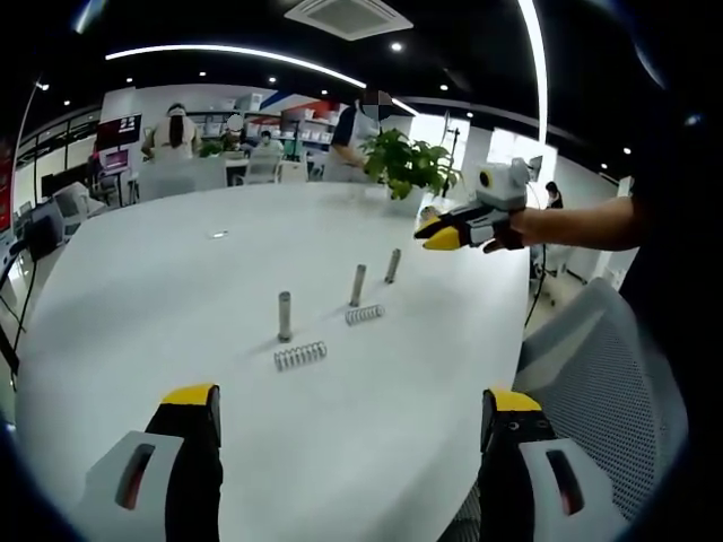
- Compared with the potted plant seen at x=407, y=164, is the point at x=494, y=404 closer to the camera?
A. Yes
B. No
- A. Yes
- How far is the point at x=215, y=134 from me, looking through this camera?
A. 348.9 cm
B. 171.4 cm
C. 244.6 cm
- A. 348.9 cm
- For this image, determine the depth of the point at x=525, y=230.
A. 28.3 cm
B. 19.2 cm
- A. 28.3 cm
- How much distance separates the camera from the point at x=501, y=386?
A. 12.4 cm
B. 22.0 cm
C. 39.0 cm
D. 69.3 cm
- B. 22.0 cm
- farther from camera: the point at x=353, y=110 or the point at x=184, y=164?
A. the point at x=353, y=110
B. the point at x=184, y=164
- A. the point at x=353, y=110
